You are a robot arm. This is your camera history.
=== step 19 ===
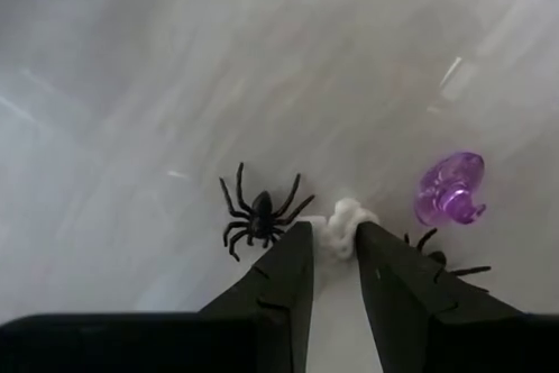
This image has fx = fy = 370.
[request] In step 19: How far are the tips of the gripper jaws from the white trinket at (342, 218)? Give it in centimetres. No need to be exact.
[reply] 1cm
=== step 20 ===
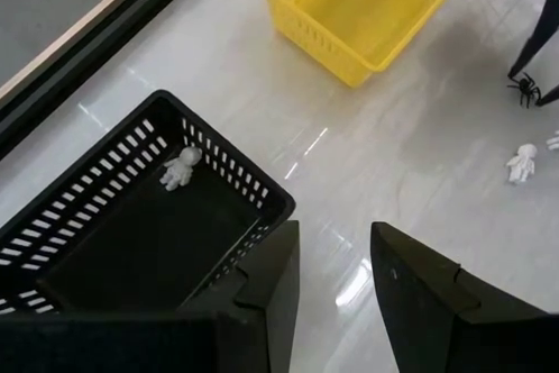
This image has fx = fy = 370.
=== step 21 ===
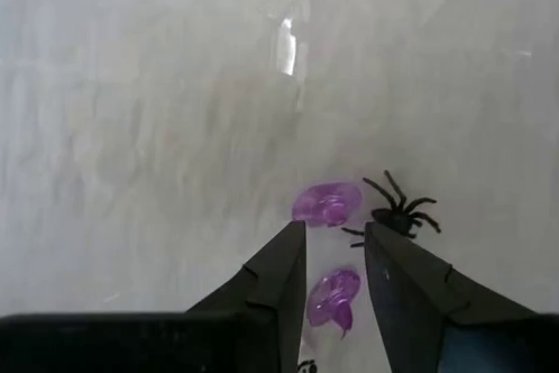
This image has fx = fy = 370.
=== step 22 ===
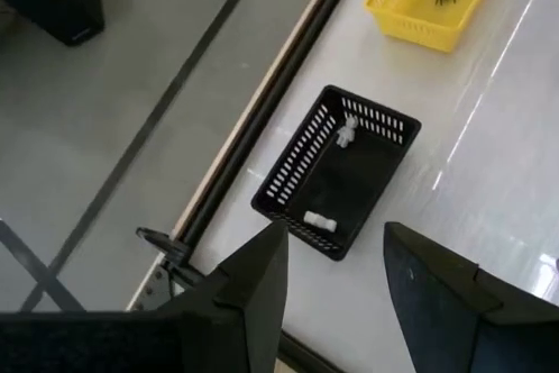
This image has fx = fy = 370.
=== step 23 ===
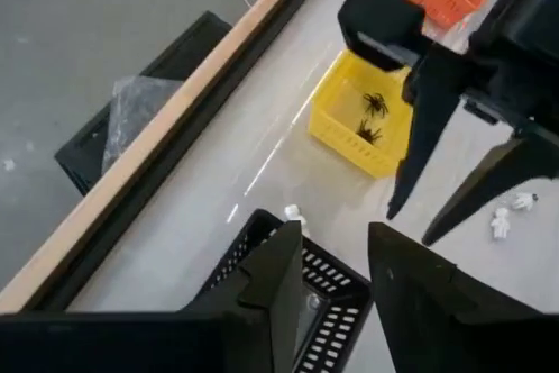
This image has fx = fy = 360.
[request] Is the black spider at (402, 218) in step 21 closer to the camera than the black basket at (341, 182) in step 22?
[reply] yes
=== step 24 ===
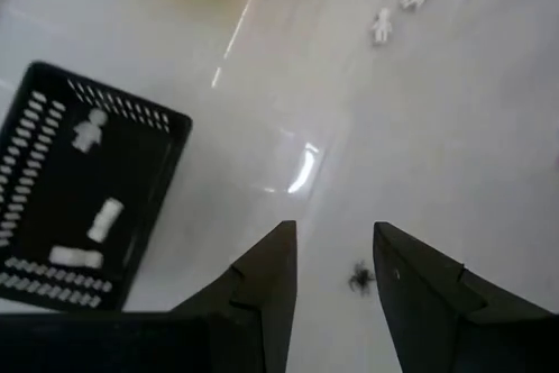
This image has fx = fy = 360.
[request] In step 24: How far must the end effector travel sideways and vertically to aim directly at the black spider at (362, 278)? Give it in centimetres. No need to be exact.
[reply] 5cm right and 16cm down
